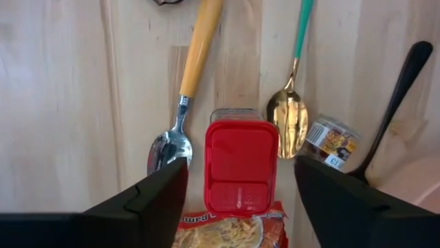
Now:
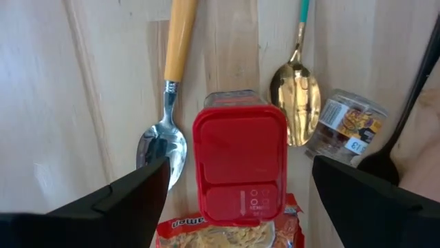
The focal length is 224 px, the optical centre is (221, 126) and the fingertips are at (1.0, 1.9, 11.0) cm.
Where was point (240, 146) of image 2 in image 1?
[241, 151]
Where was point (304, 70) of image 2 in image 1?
[296, 96]
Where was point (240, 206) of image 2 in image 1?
[237, 200]
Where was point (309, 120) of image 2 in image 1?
[297, 137]
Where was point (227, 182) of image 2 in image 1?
[228, 180]
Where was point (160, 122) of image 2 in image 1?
[172, 130]
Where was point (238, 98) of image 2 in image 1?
[241, 115]
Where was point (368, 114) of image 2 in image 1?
[346, 137]
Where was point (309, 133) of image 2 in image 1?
[297, 149]
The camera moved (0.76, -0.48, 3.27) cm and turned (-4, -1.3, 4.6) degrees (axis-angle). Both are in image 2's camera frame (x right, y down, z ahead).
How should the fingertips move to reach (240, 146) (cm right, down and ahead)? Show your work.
Match in image 1: (241, 151)
Lens distortion: small
Corrected for the turn = (241, 151) rotated by (4, 1.3, -4.6) degrees = (247, 133)
Disparity in y = 133 - 146 = -13 px
Pixels from centre = 133 - 126 = 7 px
Depth = (focal length × move down - pixels from centre × move ahead) / disparity = (224 × (-0.48) - 7 × 3.27) / (-13) = (-107.52 - 22.89) / (-13) = -130.41 / (-13) = 10.0 cm
Right of the camera = (x - centre x) × depth / focal length = (240 - 221) × 10.0 / 224 = 0.8 cm
Down from the camera = (y - centre y) × depth / focal length = (146 - 126) × 10.0 / 224 = 0.9 cm
From the fingertips = (right, down, depth) - fingertips = (0.8, 0.9, 10.0) - (1.0, 1.9, 11.0) = (-0.2, -1.0, -1.0) cm
Would closing now pinch that exact spot? maybe
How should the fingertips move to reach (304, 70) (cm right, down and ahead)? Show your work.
Match in image 1: (296, 96)
Lens distortion: small
Corrected for the turn = (296, 96) rotated by (4, 1.3, -4.6) degrees = (299, 73)
Disparity in x = 299 - 304 = -5 px, too small to triangulate
Depth by eye ≈ 17.0 cm
Right of the camera = (x - centre x) × depth / focal length = (304 - 221) × 17.0 / 224 = 6.3 cm
Down from the camera = (y - centre y) × depth / focal length = (70 - 126) × 17.0 / 224 = -4.2 cm
From the fingertips = (right, down, depth) - fingertips = (6.3, -4.2, 17.0) - (1.0, 1.9, 11.0) = (5.3, -6.1, 6.0) cm
Would closing now pinch that exact spot? no
